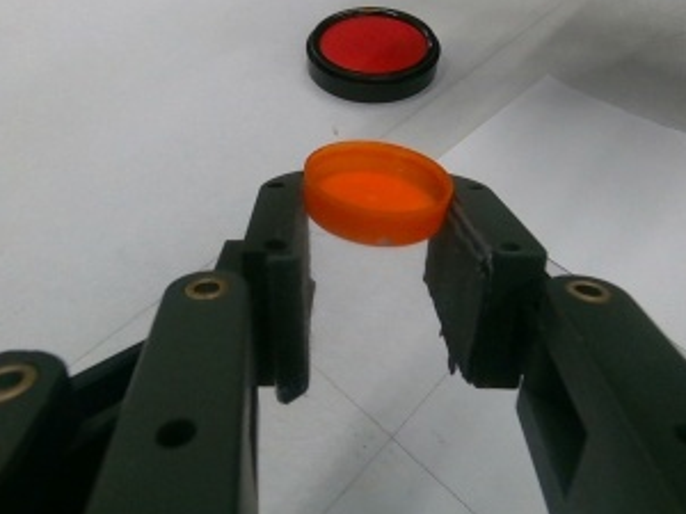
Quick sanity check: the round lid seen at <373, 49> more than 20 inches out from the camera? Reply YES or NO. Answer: NO
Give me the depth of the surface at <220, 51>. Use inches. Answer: 10.8 inches
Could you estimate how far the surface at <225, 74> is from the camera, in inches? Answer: 10.3 inches
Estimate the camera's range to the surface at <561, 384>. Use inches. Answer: 3.1 inches
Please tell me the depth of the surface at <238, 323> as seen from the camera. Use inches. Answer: 2.8 inches
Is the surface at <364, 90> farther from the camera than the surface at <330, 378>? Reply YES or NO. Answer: YES
